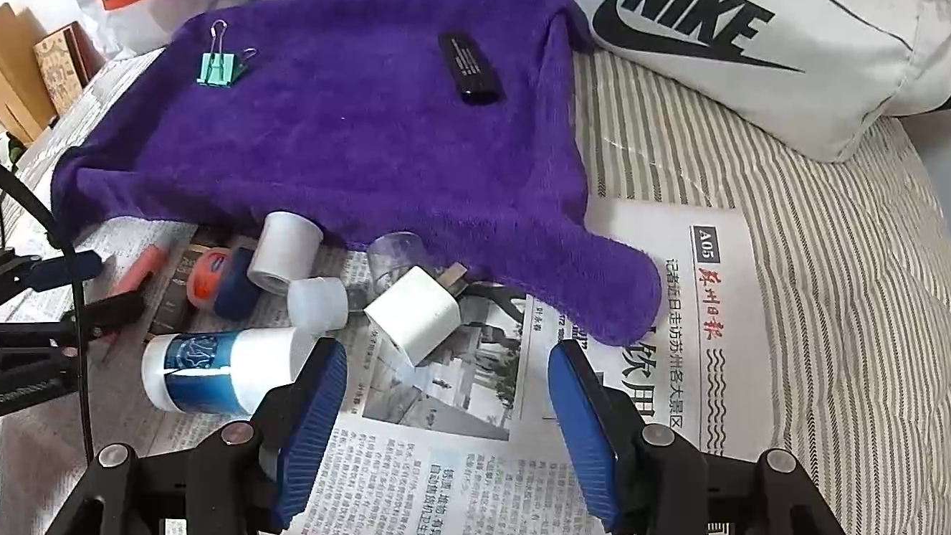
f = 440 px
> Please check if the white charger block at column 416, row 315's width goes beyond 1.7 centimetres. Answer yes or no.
Yes.
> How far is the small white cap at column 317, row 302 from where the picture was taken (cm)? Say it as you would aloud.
Eighteen centimetres.
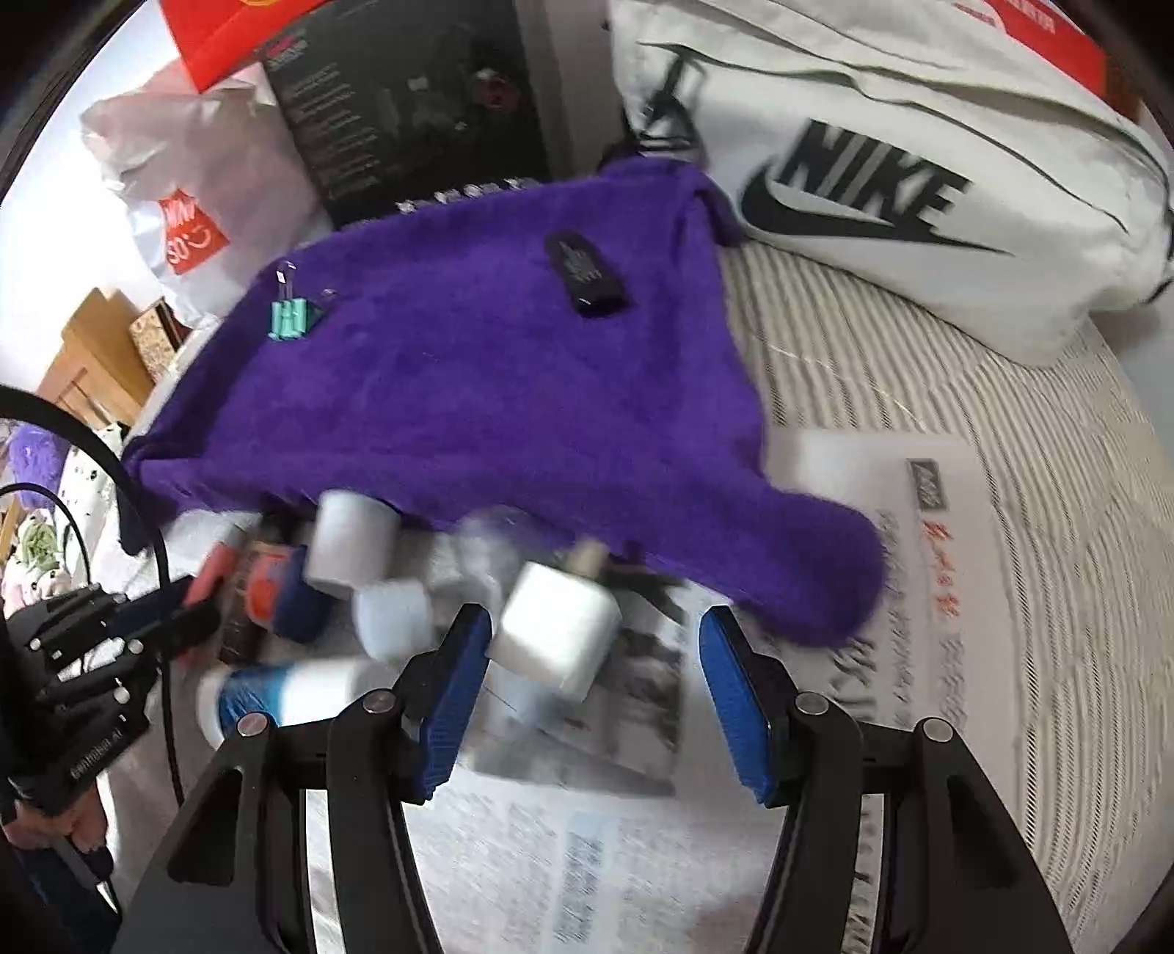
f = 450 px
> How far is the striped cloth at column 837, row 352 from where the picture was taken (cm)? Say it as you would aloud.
Seventeen centimetres.
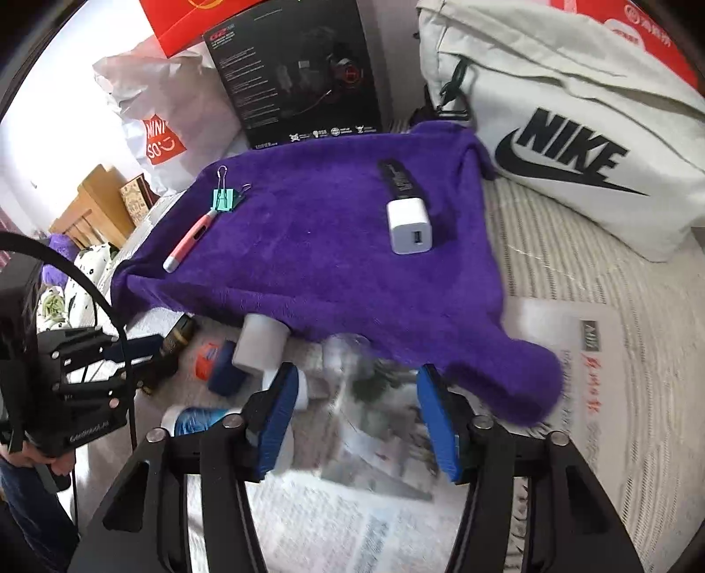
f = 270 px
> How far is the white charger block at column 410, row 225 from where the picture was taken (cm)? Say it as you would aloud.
Seventeen centimetres.
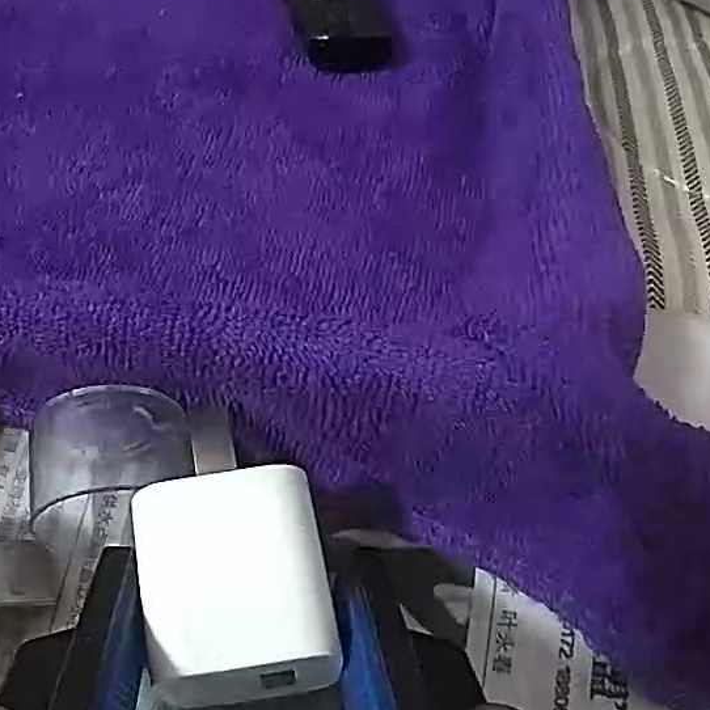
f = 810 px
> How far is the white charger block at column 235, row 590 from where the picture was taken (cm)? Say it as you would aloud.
Eleven centimetres.
